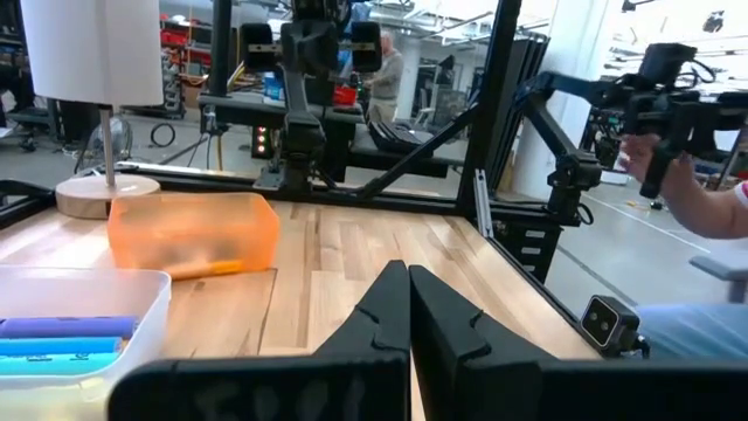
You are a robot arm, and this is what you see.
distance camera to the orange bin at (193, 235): 422 mm.
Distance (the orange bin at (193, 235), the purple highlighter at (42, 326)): 151 mm.
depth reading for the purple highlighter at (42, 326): 307 mm.
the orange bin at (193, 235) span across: 97 mm.
